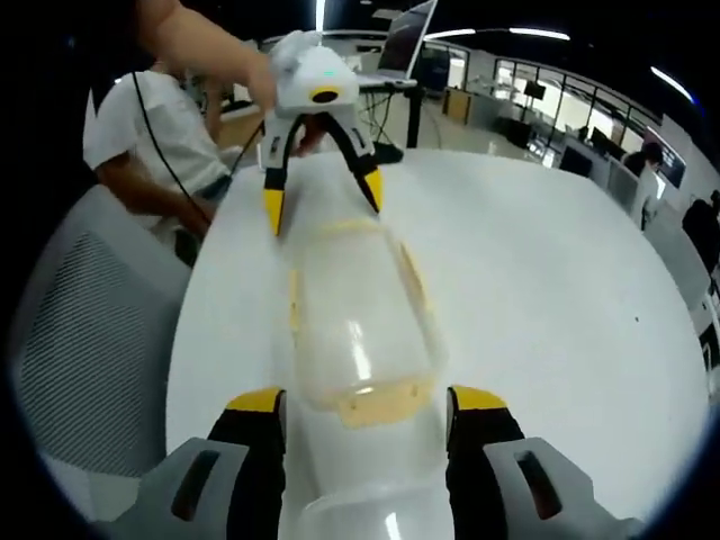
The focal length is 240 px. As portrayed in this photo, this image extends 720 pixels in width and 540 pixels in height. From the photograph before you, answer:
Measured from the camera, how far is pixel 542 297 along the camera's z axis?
210mm

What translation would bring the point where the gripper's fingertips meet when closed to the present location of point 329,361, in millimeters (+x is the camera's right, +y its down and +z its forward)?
(-38, 8, 43)

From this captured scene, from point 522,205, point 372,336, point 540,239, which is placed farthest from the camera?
point 522,205

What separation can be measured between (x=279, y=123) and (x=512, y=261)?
0.299 metres

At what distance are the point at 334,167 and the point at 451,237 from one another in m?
0.249

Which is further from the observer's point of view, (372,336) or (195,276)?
(195,276)

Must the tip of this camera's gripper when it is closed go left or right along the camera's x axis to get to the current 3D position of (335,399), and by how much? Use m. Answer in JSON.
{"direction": "left", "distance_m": 0.032}

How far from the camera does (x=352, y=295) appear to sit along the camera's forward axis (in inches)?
8.32

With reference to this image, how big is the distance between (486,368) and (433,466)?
88 millimetres

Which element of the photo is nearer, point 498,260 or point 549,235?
point 498,260

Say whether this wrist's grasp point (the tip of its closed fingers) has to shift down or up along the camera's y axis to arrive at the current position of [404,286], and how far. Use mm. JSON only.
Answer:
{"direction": "up", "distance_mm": 47}

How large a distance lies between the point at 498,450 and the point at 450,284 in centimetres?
18.1

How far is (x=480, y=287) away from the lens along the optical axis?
0.218 metres

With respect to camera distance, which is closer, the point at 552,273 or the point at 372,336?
the point at 372,336

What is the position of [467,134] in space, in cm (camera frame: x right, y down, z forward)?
(159.4, -221.8, 295.4)

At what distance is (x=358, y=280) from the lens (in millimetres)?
222

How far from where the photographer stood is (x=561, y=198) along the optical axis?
387 mm

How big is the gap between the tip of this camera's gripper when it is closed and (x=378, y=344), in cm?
5.3

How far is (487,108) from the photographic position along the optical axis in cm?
297.2

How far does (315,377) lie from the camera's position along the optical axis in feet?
0.534

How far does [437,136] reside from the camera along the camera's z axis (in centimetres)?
267.6

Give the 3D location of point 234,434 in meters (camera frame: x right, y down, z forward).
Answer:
(-0.046, 0.056, 0.062)

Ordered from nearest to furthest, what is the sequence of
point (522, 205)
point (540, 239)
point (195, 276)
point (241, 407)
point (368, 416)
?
point (241, 407) → point (368, 416) → point (195, 276) → point (540, 239) → point (522, 205)

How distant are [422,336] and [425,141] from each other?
2.959m

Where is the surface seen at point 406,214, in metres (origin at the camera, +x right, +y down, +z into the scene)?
(0.054, -0.081, 0.293)

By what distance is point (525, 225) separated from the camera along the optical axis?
29.5 cm

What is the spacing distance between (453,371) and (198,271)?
11.01 inches
